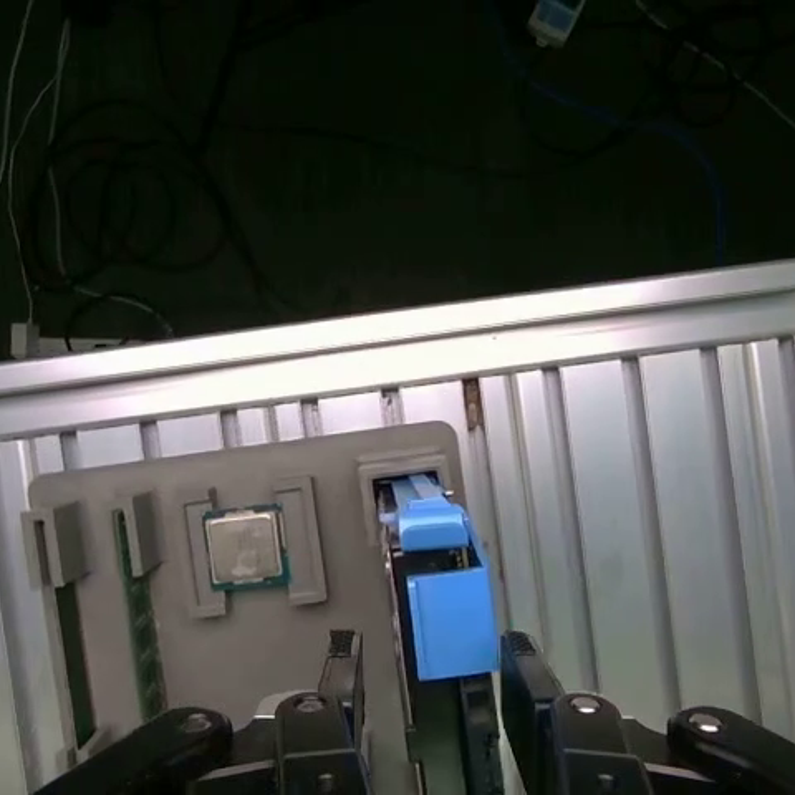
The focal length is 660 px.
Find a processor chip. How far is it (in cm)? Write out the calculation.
Location: (244, 539)
Edge pixels: (241, 509), (250, 584)
Size in the image = sqrt((250 - 241)^2 + (584 - 509)^2) = 76 px
Actual size ≈ 3.5 cm
Distance = focal length * actual size / size in the image = 660 * 3.5 / 76 = 30.4 cm
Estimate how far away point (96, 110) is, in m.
1.14
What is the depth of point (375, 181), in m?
1.15
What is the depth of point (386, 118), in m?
1.14
